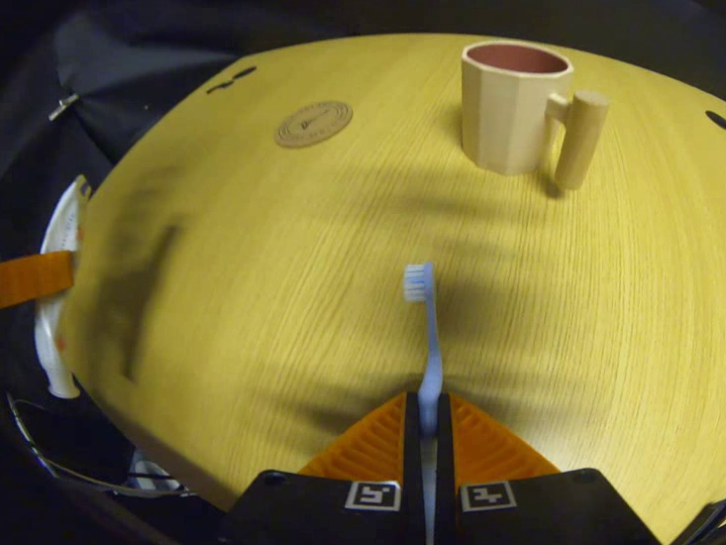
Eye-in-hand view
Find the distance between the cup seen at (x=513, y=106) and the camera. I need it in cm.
15.2 centimeters

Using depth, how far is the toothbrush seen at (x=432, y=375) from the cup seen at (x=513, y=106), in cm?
18.2 centimeters

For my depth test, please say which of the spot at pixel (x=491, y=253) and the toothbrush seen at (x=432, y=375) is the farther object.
the spot at pixel (x=491, y=253)

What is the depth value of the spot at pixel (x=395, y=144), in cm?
25.5 centimeters

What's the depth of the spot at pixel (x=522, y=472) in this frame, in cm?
7.1 centimeters

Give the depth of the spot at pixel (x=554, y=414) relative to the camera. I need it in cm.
13.0 centimeters

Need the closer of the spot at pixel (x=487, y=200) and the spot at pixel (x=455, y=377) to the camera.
the spot at pixel (x=455, y=377)

